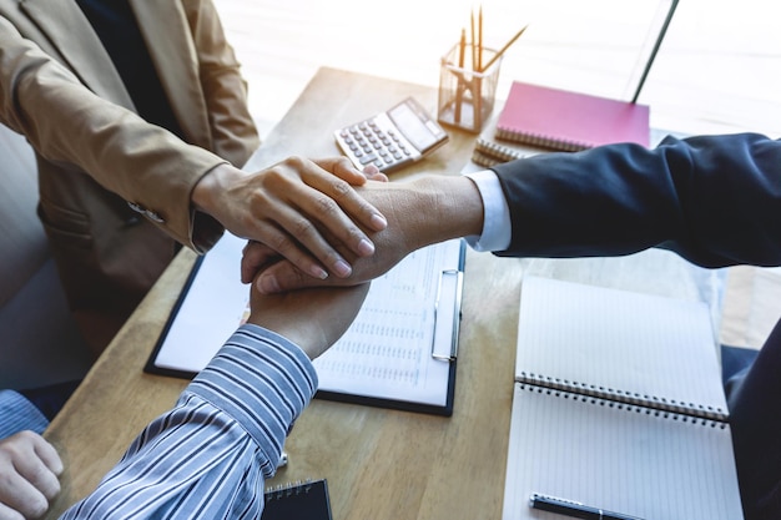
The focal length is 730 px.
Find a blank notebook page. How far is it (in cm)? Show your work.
Pixel: (618, 342)
Endpoints: (520, 317), (717, 367)
Apparent size = √((717 − 520)² + (367 − 317)²) = 203 px
Real size ≈ 19.6 cm
Depth = focal length × real size ÷ apparent size = 730 × 19.6 ÷ 203 = 70.5 cm
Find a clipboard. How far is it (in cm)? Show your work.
Pixel: (371, 346)
Endpoints: (169, 318), (455, 336)
Apparent size = √((455 − 169)² + (336 − 318)²) = 287 px
Real size ≈ 28.0 cm
Depth = focal length × real size ÷ apparent size = 730 × 28.0 ÷ 287 = 71.2 cm
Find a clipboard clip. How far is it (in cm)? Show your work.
Pixel: (447, 314)
Endpoints: (443, 361), (452, 269)
Apparent size = √((452 − 443)² + (361 − 269)²) = 92 px
Real size ≈ 9.1 cm
Depth = focal length × real size ÷ apparent size = 730 × 9.1 ÷ 92 = 72.2 cm
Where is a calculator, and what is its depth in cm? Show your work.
Pixel: (392, 137)
Endpoints: (339, 147), (441, 127)
Apparent size = √((441 − 339)² + (147 − 127)²) = 104 px
Real size ≈ 12.4 cm
Depth = focal length × real size ÷ apparent size = 730 × 12.4 ÷ 104 = 87.0 cm
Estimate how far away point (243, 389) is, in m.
0.591
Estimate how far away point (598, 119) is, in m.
0.902
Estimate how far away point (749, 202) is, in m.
0.672
